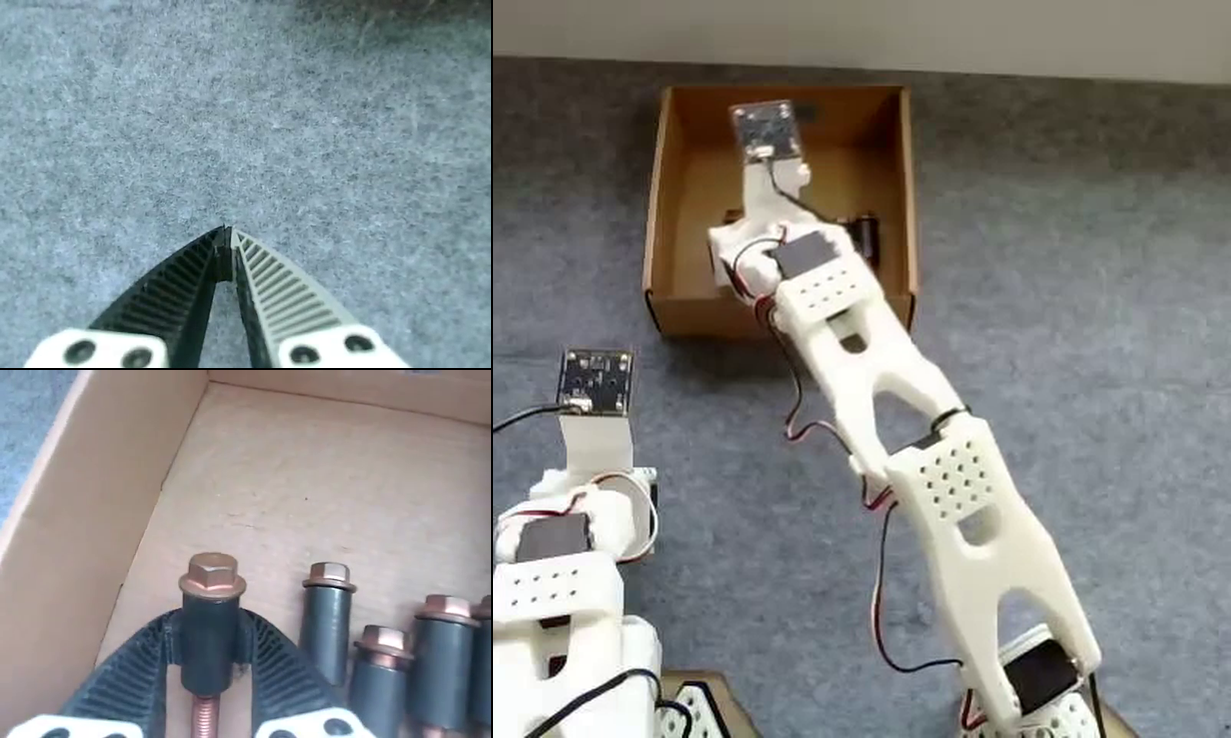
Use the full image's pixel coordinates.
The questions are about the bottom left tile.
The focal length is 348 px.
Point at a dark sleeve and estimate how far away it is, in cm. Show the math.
Pixel: (208, 654)
Edge pixels: (179, 644), (237, 648)
Apparent span = sqrt((237 - 179)**2 + (648 - 644)**2) = 58 px
Real span ~ 1.9 cm
Distance from the camera = focal length * real span / apparent span = 348 * 1.9 / 58 = 11.4 cm
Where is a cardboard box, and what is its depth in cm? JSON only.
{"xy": [93, 523], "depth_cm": 13.9}
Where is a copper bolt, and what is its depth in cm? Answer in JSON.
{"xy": [212, 575], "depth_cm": 10.5}
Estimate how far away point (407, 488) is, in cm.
16.1
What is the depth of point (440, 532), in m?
0.152
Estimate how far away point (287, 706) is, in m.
0.082
